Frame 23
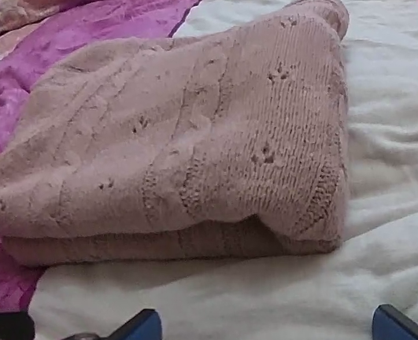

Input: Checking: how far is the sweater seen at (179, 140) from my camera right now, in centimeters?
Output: 20.3 cm.
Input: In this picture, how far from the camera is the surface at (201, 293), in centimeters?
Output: 18.2 cm.
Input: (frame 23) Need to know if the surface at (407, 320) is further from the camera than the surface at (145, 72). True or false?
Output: False.
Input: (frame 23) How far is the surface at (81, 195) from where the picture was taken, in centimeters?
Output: 20.2 cm.
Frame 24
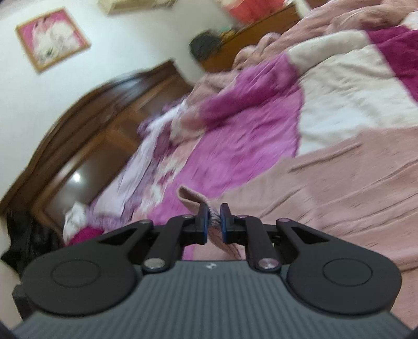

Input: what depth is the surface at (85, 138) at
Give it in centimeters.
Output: 111.4 cm.
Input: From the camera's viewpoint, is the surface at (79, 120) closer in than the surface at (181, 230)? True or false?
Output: False.
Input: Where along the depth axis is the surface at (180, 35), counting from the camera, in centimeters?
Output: 218.7 cm.
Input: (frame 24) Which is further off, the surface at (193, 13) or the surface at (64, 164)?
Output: The surface at (193, 13).
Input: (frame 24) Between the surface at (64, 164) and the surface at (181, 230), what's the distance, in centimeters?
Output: 126.4 cm.
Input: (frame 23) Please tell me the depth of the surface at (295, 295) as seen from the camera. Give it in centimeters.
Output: 16.4 cm.
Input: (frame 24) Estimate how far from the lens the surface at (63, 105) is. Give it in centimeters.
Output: 103.8 cm.
